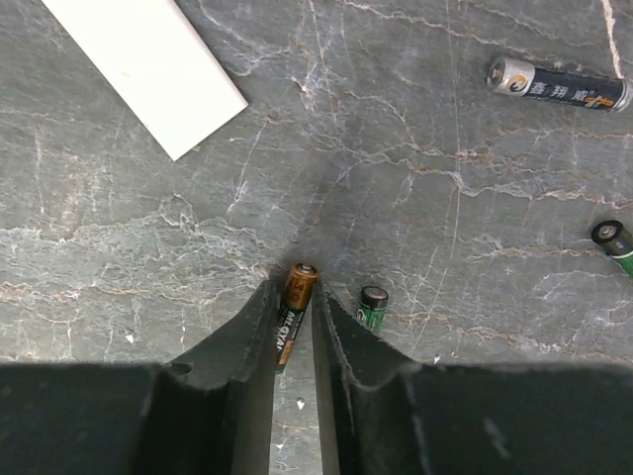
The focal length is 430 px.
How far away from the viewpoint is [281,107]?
13.0cm

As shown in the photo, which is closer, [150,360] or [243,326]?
[243,326]

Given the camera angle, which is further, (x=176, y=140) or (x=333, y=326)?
(x=176, y=140)

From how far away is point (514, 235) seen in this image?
0.154 m

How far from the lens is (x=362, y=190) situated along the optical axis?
14.2cm

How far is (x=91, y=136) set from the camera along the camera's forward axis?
12.7 centimetres

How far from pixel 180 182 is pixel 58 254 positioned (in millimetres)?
49

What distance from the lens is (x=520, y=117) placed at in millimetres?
138

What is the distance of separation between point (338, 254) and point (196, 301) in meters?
0.053

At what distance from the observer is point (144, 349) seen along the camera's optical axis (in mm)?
157

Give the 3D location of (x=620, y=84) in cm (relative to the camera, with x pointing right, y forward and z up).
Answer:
(8.9, 12.8, 4.5)

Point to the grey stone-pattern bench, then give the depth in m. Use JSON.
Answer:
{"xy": [80, 247], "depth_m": 0.140}

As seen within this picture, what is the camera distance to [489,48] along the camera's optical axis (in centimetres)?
13.0

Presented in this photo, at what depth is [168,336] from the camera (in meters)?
0.156

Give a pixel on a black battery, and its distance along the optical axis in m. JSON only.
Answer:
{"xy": [560, 84], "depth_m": 0.126}

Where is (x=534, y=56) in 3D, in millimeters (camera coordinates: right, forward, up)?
(66, 132, 55)

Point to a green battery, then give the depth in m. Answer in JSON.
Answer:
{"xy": [371, 307], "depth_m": 0.149}

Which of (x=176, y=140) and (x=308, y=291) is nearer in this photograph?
(x=176, y=140)

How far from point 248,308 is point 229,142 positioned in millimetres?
53

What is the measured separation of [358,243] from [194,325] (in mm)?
67
